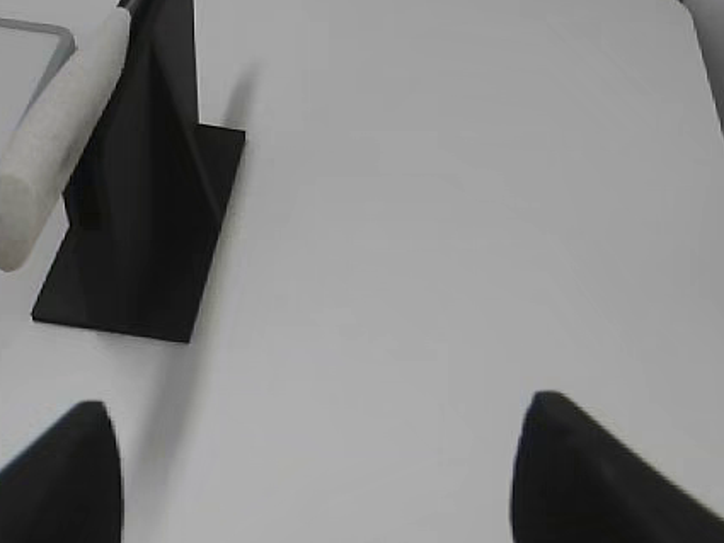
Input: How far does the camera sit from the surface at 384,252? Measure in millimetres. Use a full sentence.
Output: From where the picture was taken, the surface at 384,252 is about 459 millimetres away.
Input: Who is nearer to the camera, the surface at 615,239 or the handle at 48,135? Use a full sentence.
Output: When the surface at 615,239 and the handle at 48,135 are compared by distance to the camera, the closer is the handle at 48,135.
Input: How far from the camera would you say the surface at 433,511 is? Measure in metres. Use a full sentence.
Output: Looking through the camera, the surface at 433,511 is about 0.368 metres away.
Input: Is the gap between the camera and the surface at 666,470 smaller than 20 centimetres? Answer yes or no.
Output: No.
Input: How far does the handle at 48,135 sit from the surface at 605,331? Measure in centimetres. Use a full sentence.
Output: Between the surface at 605,331 and the handle at 48,135, the distance is 29.5 centimetres.
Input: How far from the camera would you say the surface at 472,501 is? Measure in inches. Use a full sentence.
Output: The range from the camera to the surface at 472,501 is 14.7 inches.
